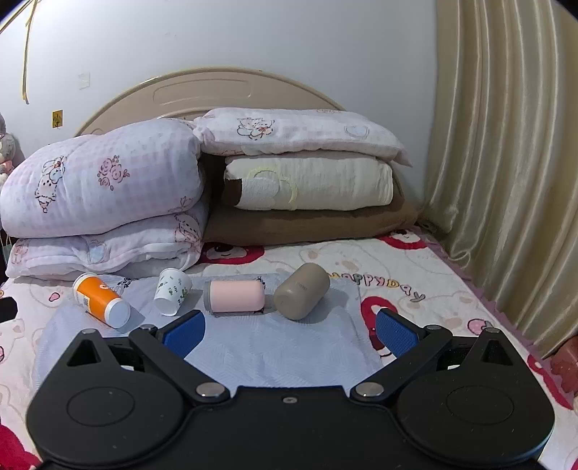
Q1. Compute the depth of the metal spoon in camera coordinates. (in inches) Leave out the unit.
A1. not found

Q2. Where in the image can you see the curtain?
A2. (506, 162)

